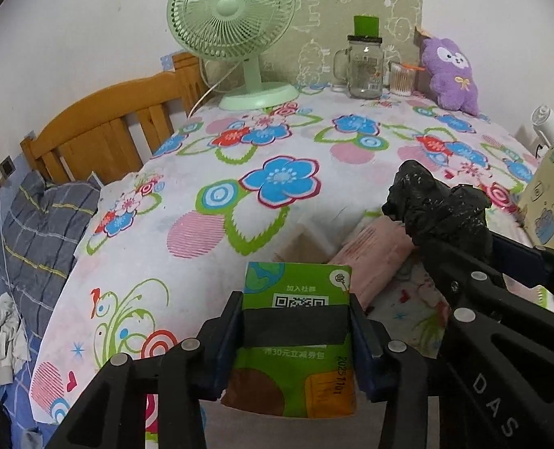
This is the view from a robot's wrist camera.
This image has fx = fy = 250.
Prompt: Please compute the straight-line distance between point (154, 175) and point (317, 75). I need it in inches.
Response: Best guess: 19 in.

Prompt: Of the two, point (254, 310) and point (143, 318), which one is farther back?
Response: Point (143, 318) is deeper.

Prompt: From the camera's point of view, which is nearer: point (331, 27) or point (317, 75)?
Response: That would be point (331, 27).

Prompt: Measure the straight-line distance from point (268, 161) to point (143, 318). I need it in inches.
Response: Best guess: 8 in.

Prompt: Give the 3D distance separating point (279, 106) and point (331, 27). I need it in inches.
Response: It comes to 11 in.

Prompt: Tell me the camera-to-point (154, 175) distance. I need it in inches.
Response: I'd estimate 12 in.

